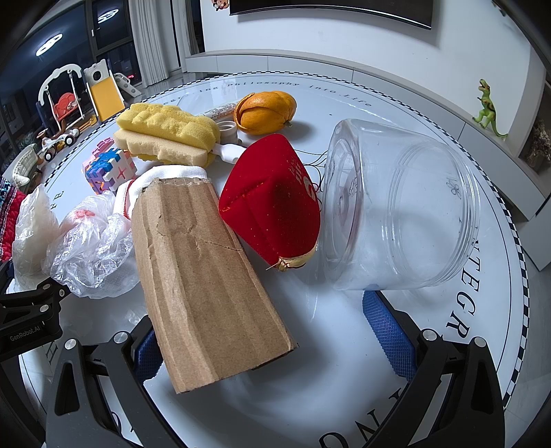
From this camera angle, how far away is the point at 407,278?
2.96 inches

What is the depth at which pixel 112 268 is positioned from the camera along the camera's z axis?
0.280ft

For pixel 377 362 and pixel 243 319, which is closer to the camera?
pixel 243 319

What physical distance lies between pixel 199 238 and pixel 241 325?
38 millimetres

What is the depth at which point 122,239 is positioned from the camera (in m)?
0.092

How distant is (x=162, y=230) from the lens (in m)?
0.079

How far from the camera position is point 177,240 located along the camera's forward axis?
78 millimetres

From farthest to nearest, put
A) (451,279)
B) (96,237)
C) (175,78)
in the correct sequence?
(175,78)
(451,279)
(96,237)

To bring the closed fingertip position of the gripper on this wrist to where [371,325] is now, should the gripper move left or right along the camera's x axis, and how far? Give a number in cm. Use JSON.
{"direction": "right", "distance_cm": 4.9}

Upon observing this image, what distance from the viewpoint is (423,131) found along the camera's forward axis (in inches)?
9.84

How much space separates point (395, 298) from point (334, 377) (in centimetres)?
5.9

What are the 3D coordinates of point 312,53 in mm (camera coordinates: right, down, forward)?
(252, -1253, 1075)

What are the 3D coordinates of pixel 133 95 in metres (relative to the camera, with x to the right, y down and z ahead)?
(-1.875, -1.803, 1.873)

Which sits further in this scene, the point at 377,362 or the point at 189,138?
the point at 189,138

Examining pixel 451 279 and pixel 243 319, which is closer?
pixel 243 319

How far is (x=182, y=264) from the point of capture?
0.072 m

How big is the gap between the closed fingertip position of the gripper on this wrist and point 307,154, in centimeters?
12.9

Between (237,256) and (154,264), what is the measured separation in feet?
0.112

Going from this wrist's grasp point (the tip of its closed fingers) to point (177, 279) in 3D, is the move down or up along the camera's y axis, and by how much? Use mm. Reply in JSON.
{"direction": "up", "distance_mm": 20}

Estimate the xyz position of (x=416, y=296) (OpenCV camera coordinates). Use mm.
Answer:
(89, 41, 109)

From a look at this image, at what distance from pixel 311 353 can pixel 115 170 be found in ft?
0.683

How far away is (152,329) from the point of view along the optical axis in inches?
2.80

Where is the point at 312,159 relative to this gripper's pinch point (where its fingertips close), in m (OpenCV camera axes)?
(0.032, -0.104, 0.057)

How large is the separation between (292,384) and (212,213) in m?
0.092

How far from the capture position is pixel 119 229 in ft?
0.304

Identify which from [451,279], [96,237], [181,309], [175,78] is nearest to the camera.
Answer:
[181,309]

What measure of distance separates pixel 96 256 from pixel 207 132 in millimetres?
122
